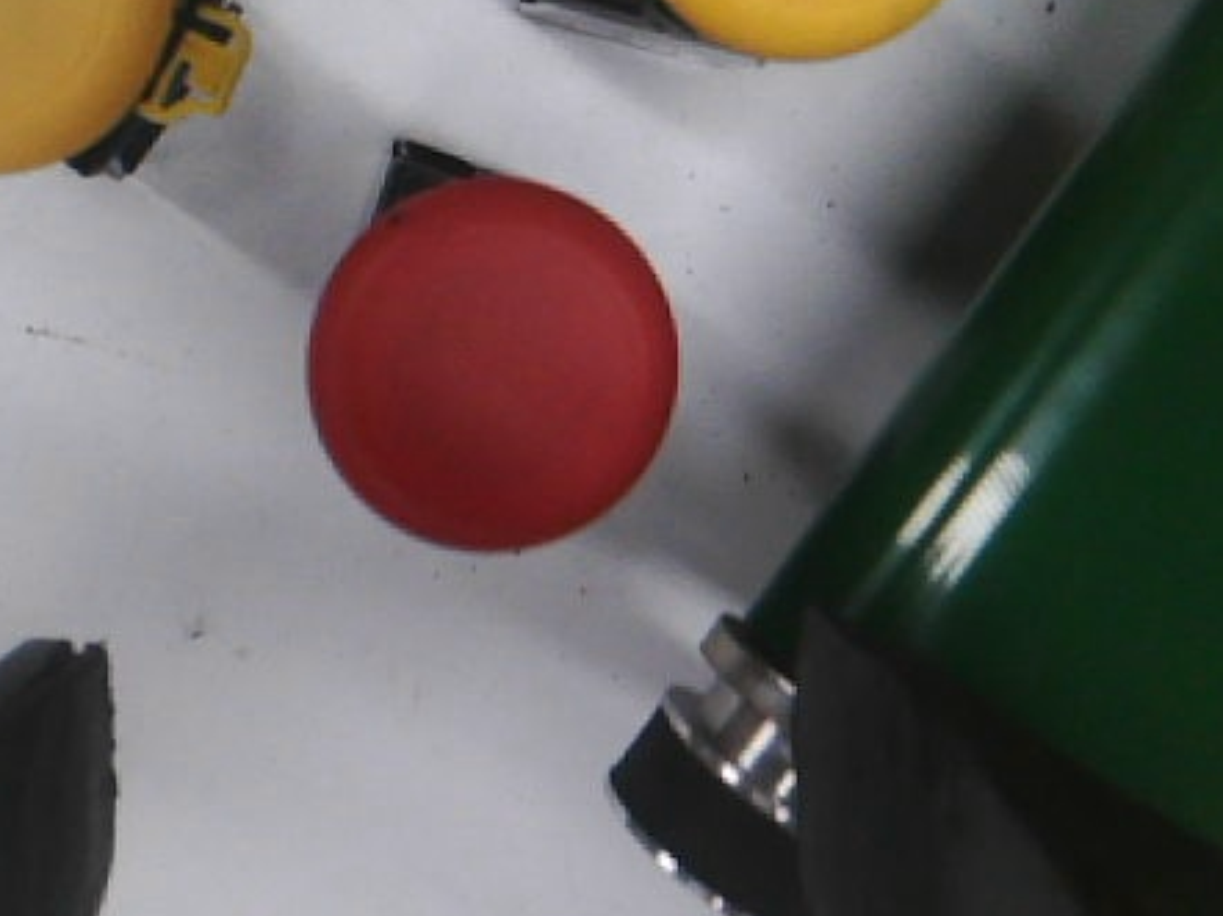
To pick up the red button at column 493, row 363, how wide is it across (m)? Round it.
0.04 metres.
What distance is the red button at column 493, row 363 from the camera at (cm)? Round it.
14 centimetres.
